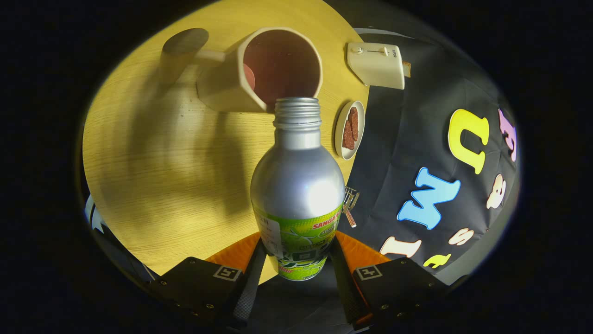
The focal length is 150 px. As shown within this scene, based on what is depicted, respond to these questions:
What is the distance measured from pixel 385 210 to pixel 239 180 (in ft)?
2.387

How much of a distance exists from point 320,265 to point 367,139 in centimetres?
69.6

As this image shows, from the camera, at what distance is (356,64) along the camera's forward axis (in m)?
0.304

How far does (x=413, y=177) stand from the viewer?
0.575m

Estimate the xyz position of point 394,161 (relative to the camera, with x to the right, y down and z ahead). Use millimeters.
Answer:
(446, -62, 621)

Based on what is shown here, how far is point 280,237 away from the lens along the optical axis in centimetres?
9.2

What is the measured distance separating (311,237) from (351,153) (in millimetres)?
482

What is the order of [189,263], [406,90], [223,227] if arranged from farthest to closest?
1. [406,90]
2. [223,227]
3. [189,263]

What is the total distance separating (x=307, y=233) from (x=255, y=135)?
203 mm

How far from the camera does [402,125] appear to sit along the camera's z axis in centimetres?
56.1

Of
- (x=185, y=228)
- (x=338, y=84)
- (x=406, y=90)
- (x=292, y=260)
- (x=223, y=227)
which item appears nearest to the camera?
(x=292, y=260)

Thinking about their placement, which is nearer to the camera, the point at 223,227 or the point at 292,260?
the point at 292,260

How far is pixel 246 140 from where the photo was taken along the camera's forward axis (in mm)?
227

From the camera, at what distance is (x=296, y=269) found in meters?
0.113

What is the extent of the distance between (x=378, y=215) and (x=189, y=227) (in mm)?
806

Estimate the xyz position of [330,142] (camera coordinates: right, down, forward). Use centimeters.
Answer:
(8.6, -9.9, 41.1)

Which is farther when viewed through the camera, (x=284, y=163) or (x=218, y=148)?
(x=218, y=148)

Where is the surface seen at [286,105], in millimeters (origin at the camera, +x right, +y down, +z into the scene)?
(-7, -42, 75)

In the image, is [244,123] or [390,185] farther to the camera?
[390,185]

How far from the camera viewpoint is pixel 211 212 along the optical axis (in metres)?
0.218

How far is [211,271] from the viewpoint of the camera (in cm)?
6.1

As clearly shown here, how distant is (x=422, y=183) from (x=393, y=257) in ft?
1.785

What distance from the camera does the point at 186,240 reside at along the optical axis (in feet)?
0.611
